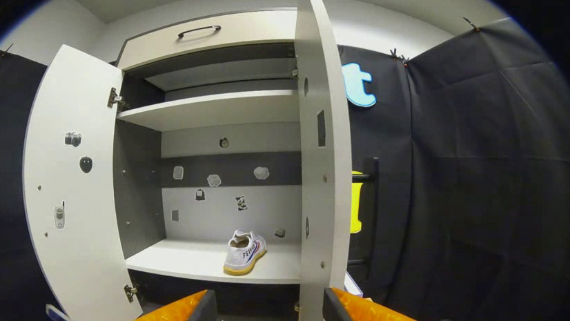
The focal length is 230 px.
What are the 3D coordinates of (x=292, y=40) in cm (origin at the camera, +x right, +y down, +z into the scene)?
(2.3, -32.9, 45.9)

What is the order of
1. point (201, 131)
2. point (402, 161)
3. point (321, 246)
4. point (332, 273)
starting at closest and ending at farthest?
point (332, 273) < point (321, 246) < point (201, 131) < point (402, 161)

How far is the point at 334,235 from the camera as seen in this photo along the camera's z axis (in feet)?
0.567

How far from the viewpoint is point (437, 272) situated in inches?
28.08

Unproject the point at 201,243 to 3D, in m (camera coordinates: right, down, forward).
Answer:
(-0.275, 0.302, 0.638)

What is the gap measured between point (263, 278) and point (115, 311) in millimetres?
403

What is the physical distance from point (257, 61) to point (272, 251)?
621mm

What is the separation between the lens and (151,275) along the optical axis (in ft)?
1.682

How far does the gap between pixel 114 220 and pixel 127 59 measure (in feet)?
1.632

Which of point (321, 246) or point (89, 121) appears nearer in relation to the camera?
point (321, 246)

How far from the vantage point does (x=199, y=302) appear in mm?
105

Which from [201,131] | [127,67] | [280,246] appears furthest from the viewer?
[201,131]

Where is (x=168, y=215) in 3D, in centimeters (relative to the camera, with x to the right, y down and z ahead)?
(-42.1, 21.5, 69.7)

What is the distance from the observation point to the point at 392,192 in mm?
994

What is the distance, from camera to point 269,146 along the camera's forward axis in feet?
2.396

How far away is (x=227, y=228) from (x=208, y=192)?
154 millimetres

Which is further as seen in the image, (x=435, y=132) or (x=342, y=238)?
(x=435, y=132)

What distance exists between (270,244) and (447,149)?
2.884ft

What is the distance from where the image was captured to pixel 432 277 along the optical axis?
73.0 centimetres

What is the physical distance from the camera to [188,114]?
1.851ft

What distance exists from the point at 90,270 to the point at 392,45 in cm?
180.8

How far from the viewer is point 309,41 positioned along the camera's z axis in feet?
0.841

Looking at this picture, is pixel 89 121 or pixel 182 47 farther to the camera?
pixel 182 47
